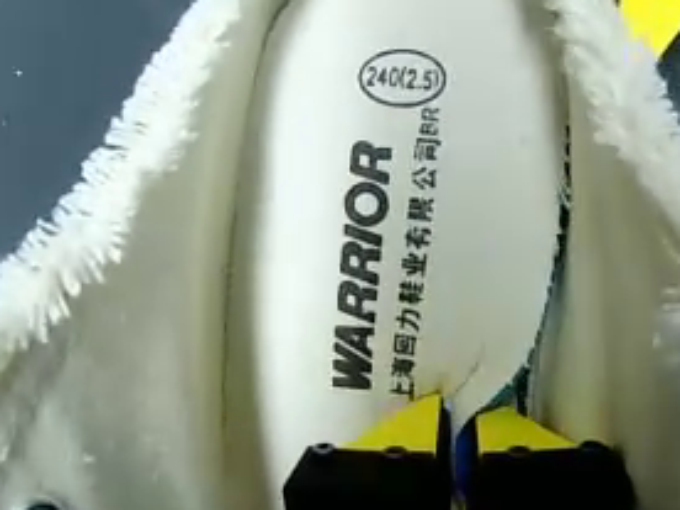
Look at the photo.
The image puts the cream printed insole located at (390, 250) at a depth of 10.0 cm.
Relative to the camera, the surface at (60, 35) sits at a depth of 16.5 cm.
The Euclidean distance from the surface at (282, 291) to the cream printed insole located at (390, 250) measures 2.4 cm.
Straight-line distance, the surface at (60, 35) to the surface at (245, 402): 15.3 cm.
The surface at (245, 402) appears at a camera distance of 10.8 cm.
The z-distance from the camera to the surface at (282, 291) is 10.5 cm.
